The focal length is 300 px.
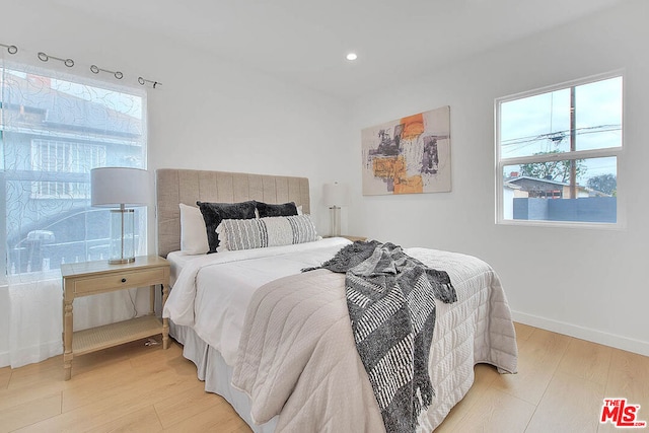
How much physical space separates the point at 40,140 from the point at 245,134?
165 cm

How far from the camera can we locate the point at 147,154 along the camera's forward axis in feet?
8.42

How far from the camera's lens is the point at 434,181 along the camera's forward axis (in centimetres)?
331

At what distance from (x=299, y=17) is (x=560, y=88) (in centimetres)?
229

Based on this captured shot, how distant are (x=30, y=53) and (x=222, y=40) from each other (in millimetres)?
1354

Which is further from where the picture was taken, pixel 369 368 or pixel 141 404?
pixel 141 404

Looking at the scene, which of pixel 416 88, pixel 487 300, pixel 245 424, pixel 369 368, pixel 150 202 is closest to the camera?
pixel 369 368

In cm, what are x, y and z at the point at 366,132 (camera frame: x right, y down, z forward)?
(56, -113, 400)

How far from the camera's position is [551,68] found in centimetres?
257

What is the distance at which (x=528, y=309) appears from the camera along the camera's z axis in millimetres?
2750

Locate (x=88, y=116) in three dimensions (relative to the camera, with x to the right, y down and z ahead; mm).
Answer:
(-1786, -761, 2262)

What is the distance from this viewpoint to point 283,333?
1.14 m

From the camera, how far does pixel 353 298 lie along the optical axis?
3.86ft

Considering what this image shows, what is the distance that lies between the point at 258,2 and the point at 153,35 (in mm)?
1082

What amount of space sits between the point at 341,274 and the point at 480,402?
42.2 inches

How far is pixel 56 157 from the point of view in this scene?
84.0 inches

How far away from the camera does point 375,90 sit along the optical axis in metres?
3.87

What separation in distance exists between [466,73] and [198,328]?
3314 millimetres

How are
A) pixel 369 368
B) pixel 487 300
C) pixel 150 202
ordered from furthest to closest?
pixel 150 202, pixel 487 300, pixel 369 368

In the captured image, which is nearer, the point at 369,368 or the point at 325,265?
the point at 369,368

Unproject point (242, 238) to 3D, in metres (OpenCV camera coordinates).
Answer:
(-0.65, 0.18, 2.39)

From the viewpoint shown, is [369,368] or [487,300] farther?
[487,300]

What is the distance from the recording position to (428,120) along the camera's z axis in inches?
132
